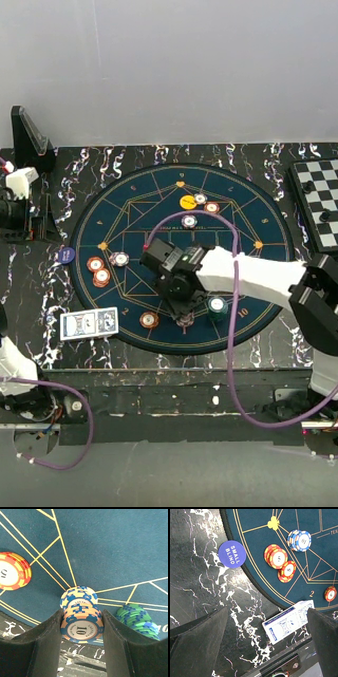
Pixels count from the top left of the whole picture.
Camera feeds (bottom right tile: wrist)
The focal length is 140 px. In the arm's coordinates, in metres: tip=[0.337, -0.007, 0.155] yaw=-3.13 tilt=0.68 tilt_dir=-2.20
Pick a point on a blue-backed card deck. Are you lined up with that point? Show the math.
Blue-backed card deck: at (289, 621)
Where the gripper would land, going straight down: (236, 581)
Offset right in the image ~ 0.117 m
Offset up in the image ~ -0.108 m
Image right, in the arm's axes = (cos(yaw), sin(yaw)) = (cos(-3.13), sin(-3.13)) = (-1.000, -0.012)
Image up, in the arm's axes = (-sin(yaw), cos(yaw)) = (0.012, -1.000)
Move = offset right * image right + offset up * image up = 0.117 * (-1.000, -0.012) + (-0.108) * (0.012, -1.000) = (-0.118, 0.107) m
Target = tip + move = (0.337, -0.007) + (-0.118, 0.107) = (0.219, 0.100) m
Length of the move = sqrt((-0.118)**2 + 0.107**2) = 0.159 m
Lined up (within 0.02 m)? 0.159 >= 0.02, so no
